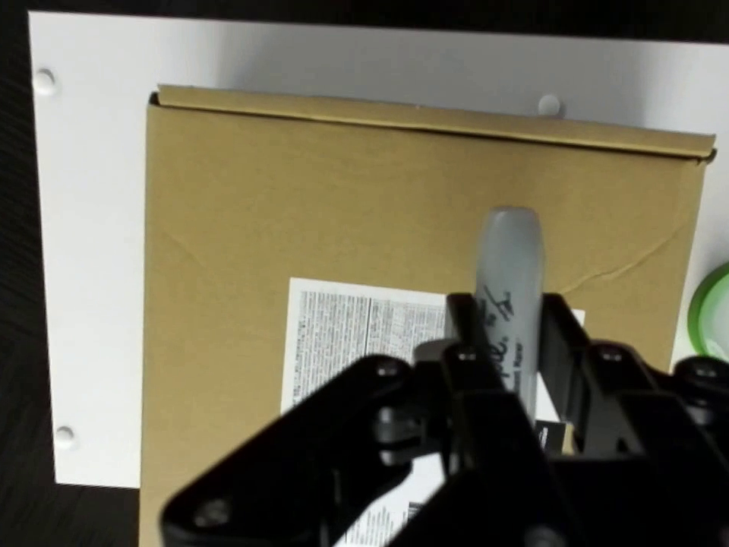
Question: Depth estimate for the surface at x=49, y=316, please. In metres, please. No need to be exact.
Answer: 0.37m.

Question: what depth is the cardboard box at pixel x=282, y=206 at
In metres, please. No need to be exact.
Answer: 0.26m.

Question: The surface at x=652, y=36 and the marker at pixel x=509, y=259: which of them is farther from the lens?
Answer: The surface at x=652, y=36.

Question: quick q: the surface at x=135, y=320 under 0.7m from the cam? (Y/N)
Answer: Y.

